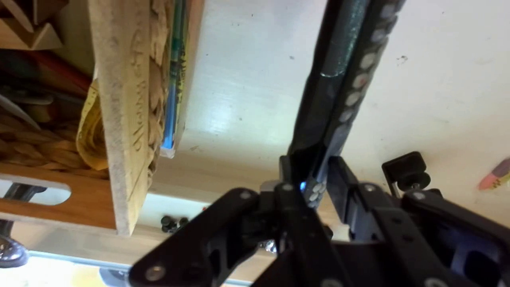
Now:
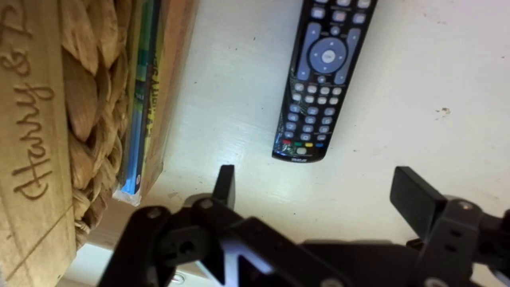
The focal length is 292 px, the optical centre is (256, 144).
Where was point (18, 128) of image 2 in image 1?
[136, 107]
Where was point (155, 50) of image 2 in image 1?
[183, 37]
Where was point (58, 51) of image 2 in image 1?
[148, 57]
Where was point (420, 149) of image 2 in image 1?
[387, 90]
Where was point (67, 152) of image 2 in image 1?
[147, 120]
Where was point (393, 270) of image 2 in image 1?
on the gripper
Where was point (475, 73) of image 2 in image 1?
[424, 27]
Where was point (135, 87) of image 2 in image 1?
[170, 67]
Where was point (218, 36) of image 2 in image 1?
[223, 16]
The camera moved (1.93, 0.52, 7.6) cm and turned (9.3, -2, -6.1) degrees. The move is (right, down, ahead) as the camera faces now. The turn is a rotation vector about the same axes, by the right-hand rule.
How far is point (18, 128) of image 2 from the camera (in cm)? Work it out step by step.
Same point in image 1: (136, 107)
Lens distortion: small
Without the rotation = (136, 107) rotated by (-9.3, 2, 6.1) degrees = (151, 143)
Parallax in x = 151 - 18 = 133 px
Pixels from centre = 151 - 256 = -105 px
Depth = (focal length · move right - pixels from centre · move ahead) / parallax = (292 · 1.93 - (-105) · 7.6) / 133 = (563.56 - (-798)) / 133 = 1361.56 / 133 = 10.2 cm
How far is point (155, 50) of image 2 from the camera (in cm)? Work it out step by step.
Same point in image 1: (183, 37)
Lens distortion: small
Without the rotation = (183, 37) rotated by (-9.3, 2, 6.1) degrees = (205, 83)
Parallax in x = 205 - 155 = 50 px
Pixels from centre = 205 - 256 = -51 px
Depth = (focal length · move right - pixels from centre · move ahead) / parallax = (292 · 1.93 - (-51) · 7.6) / 50 = (563.56 - (-387.6)) / 50 = 951.16 / 50 = 19.0 cm
